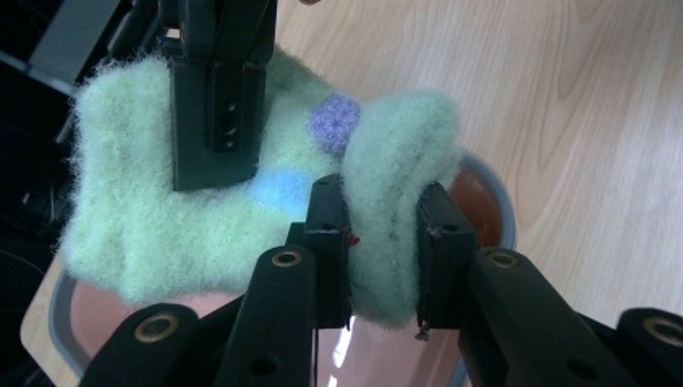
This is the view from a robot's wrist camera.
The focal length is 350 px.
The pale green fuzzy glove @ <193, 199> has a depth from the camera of 3.6 inches.
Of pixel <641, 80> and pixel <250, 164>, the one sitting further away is pixel <641, 80>.
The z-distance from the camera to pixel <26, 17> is 54.1 inches.
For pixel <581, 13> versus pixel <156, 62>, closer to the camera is pixel <156, 62>.
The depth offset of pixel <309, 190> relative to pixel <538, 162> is -5.0 inches.
